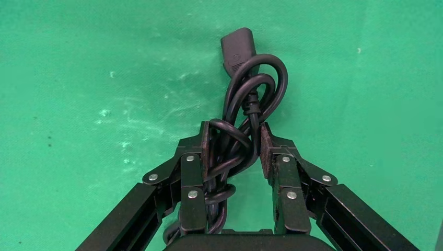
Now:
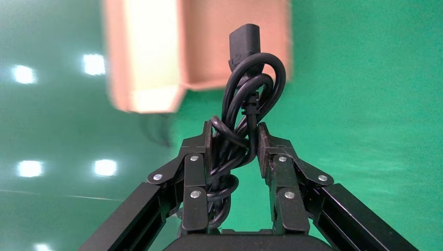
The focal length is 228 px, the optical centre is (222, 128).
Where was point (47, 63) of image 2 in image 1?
out of view
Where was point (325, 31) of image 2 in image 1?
out of view
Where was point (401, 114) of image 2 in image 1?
[261, 13]
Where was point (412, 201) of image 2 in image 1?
[256, 186]
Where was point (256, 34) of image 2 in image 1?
moved
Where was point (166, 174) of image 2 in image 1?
on the gripper
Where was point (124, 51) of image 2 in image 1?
out of view
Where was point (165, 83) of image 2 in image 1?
out of view
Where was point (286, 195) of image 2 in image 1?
on the gripper
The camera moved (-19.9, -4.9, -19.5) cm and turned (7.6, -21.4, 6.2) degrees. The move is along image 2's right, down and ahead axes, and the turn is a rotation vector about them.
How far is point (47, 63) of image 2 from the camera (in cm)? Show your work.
Same point in image 1: out of view, so can't triangulate
Estimated depth: about 56.2 cm
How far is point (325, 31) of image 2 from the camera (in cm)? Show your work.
Same point in image 1: out of view, so can't triangulate
Estimated depth: about 37.7 cm
